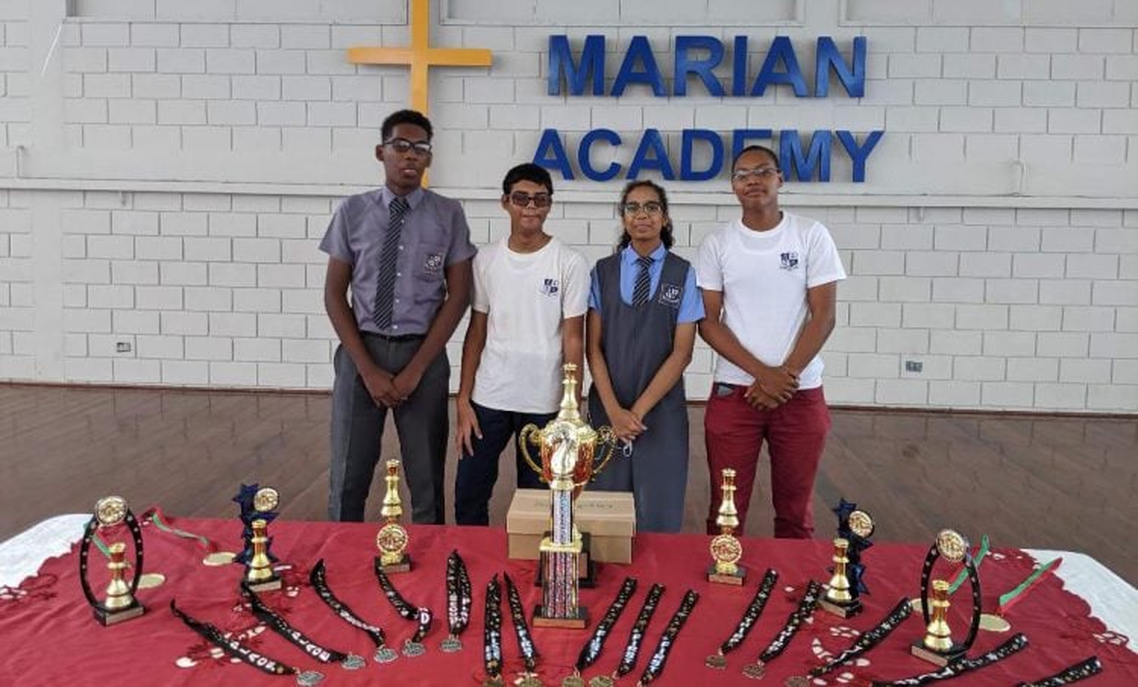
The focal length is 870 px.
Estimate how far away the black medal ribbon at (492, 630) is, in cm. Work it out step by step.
Endpoints: (493, 575), (492, 686)
Actual span ≈ 16.5 cm
Span in pixels = √((493 − 492)² + (686 − 575)²) = 111 px
Depth = focal length × actual span / span in pixels = 870 × 16.5 / 111 = 129.3 cm
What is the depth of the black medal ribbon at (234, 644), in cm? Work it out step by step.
Endpoints: (169, 605), (292, 675)
Actual span ≈ 20.1 cm
Span in pixels = √((292 − 169)² + (675 − 605)²) = 142 px
Depth = focal length × actual span / span in pixels = 870 × 20.1 / 142 = 123.1 cm
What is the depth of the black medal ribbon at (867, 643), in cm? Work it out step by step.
Endpoints: (814, 678), (911, 602)
Actual span ≈ 18.5 cm
Span in pixels = √((911 − 814)² + (678 − 602)²) = 123 px
Depth = focal length × actual span / span in pixels = 870 × 18.5 / 123 = 130.9 cm
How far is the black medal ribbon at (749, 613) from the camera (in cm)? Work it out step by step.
Endpoints: (776, 570), (725, 655)
Actual span ≈ 15.6 cm
Span in pixels = √((776 − 725)² + (655 − 570)²) = 99 px
Depth = focal length × actual span / span in pixels = 870 × 15.6 / 99 = 137.1 cm
